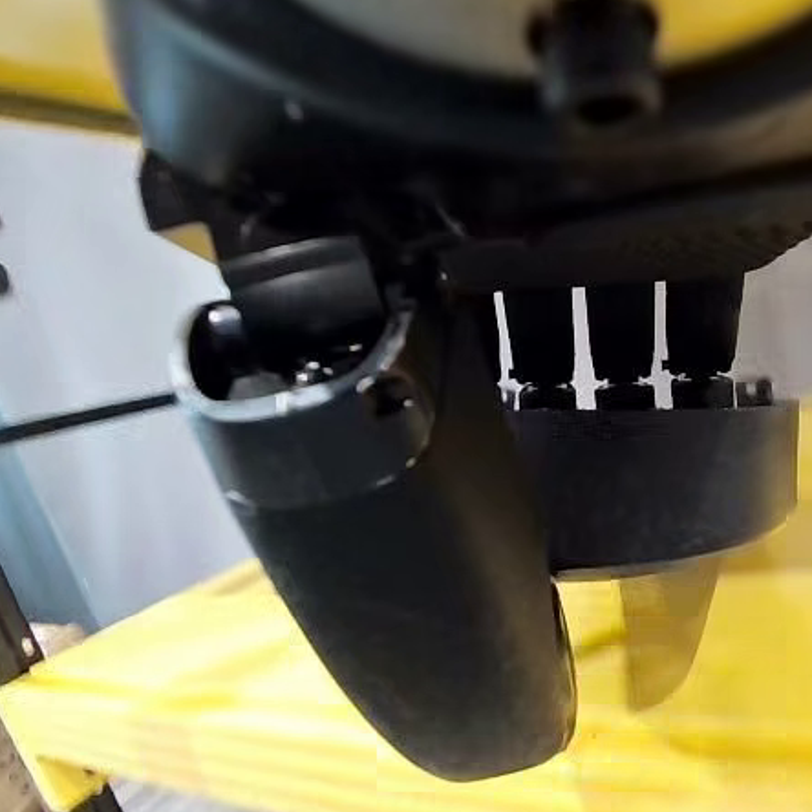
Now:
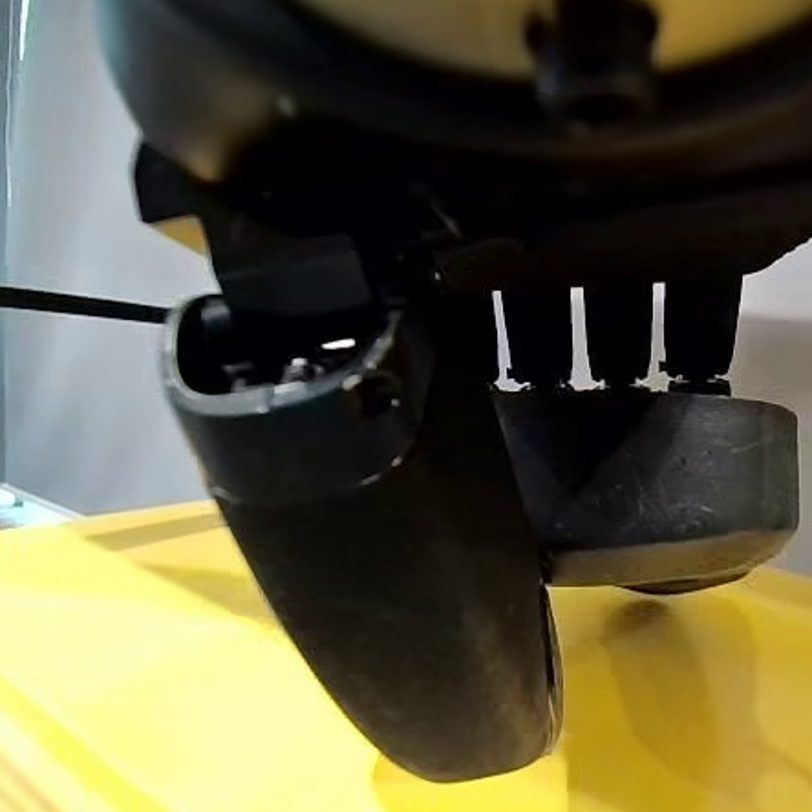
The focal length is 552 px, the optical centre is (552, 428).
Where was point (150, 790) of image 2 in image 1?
hidden
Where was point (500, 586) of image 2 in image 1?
on the gripper
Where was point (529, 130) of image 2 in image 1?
on the gripper
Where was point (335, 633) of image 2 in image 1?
on the gripper
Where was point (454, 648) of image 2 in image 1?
on the gripper
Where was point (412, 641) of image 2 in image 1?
on the gripper
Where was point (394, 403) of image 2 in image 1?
on the gripper
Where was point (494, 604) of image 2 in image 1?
on the gripper
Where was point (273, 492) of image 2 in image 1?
on the gripper
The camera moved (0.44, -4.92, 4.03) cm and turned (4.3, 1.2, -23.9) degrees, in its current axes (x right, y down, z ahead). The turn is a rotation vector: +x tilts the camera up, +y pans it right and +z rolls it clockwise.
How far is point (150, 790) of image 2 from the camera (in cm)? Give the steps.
Same point in image 1: hidden, so can't triangulate
Estimated depth ≈ 16.1 cm
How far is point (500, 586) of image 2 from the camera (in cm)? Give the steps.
Same point in image 1: it moves with the camera, so can't triangulate
Estimated depth ≈ 7.7 cm
